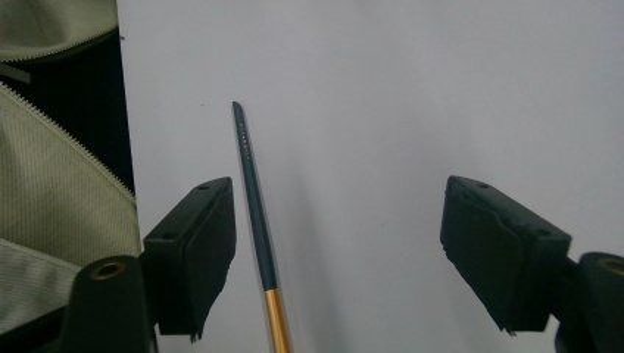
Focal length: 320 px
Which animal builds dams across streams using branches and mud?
Beavers build dams across streams.
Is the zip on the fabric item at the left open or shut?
The zip is open.
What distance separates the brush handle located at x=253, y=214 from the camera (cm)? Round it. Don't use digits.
Eighteen centimetres
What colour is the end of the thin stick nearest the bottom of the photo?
It is a golden orange colour.
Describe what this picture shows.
A thin dark stick with a golden lower end lies on a plain whitish surface between two black gripper fingers, with a beige zipped fabric item at the left.
